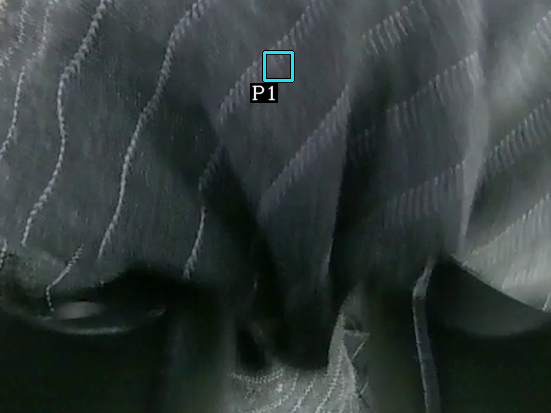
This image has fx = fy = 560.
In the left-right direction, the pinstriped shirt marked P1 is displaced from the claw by 3 mm left.
